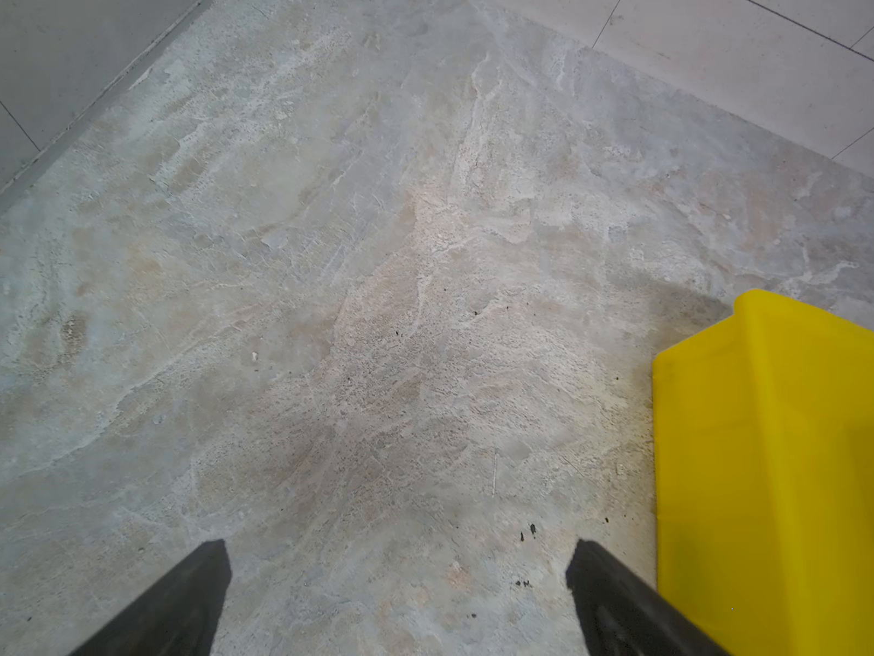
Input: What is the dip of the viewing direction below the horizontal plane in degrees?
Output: 61
